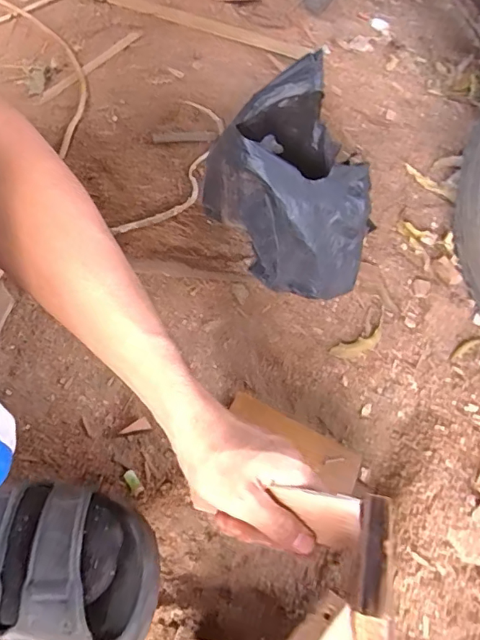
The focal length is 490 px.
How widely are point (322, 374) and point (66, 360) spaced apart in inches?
11.25

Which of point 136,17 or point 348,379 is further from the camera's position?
point 136,17

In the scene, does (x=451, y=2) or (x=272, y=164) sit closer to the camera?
(x=272, y=164)

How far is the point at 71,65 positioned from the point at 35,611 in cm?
85.3

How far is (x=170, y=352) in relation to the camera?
1.155 feet

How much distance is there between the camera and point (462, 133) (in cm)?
88.9

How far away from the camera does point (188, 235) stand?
25.36 inches

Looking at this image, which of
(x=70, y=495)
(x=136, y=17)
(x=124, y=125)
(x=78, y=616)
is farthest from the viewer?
(x=136, y=17)

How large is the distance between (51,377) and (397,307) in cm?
43.3

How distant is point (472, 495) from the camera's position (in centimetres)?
53.0

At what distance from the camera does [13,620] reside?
356mm

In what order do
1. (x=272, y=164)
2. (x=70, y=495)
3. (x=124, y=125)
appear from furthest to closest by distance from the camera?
(x=124, y=125)
(x=272, y=164)
(x=70, y=495)

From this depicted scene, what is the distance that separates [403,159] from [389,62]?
13.66 inches

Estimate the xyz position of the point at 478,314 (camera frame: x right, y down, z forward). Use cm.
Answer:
(30.4, -1.1, 65.4)

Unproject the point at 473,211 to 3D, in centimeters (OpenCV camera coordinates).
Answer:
(31.7, -15.1, 68.1)

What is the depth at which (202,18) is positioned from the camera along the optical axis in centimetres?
100.9

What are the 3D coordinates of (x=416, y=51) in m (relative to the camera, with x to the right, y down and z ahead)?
(0.393, -0.601, 1.064)

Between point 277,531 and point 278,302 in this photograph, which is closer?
point 277,531

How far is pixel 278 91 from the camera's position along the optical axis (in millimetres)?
439

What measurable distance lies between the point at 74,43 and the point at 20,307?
2.031 feet

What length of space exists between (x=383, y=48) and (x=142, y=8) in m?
0.553

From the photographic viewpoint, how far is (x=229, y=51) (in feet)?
3.161

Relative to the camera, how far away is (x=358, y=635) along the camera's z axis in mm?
306
